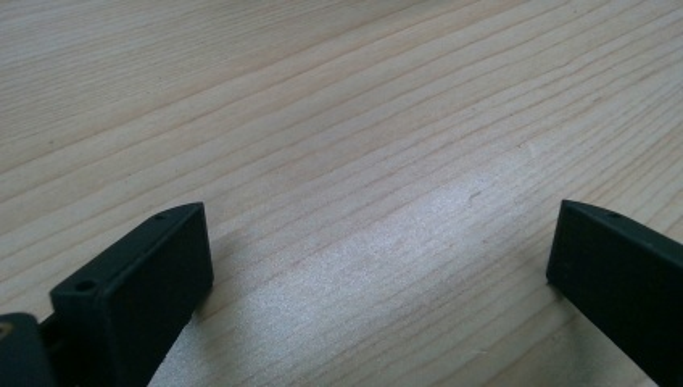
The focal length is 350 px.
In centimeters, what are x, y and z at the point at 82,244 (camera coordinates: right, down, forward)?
(-6.7, 1.3, 9.0)

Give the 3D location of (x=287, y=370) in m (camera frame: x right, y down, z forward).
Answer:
(-0.012, 0.039, 0.077)

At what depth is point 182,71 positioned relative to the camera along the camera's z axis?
119mm

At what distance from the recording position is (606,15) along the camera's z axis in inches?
5.22

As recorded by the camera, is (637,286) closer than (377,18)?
Yes

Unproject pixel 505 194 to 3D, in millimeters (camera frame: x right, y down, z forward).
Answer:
(45, 0, 97)

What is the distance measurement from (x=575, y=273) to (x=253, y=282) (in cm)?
7.3

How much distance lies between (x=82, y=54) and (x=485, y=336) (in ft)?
0.511

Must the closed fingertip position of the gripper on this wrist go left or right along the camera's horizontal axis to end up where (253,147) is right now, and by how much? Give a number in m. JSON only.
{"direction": "left", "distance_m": 0.036}

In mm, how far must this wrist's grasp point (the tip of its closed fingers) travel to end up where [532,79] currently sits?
71

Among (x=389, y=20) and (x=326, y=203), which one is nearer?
(x=326, y=203)

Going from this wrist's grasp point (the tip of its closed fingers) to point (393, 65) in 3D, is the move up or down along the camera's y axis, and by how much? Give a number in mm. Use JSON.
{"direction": "up", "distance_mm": 52}

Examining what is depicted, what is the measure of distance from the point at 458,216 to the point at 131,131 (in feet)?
0.329

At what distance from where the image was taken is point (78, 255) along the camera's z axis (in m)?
0.088

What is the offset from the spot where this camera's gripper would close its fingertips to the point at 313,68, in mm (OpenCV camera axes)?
(-19, -50, 6)

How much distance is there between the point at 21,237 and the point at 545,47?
0.566 feet

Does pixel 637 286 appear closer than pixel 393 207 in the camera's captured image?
Yes

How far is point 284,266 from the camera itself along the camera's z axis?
88 millimetres

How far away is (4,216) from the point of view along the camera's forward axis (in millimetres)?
94

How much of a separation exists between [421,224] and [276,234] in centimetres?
3.8

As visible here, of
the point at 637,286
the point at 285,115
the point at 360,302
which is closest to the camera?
the point at 637,286

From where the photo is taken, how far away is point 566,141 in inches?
4.13

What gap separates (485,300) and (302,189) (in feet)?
0.180

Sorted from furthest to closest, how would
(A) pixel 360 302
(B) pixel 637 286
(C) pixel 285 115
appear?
1. (C) pixel 285 115
2. (A) pixel 360 302
3. (B) pixel 637 286

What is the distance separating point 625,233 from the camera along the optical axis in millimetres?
62

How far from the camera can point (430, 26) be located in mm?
132

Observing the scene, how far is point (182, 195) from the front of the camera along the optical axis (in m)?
0.097
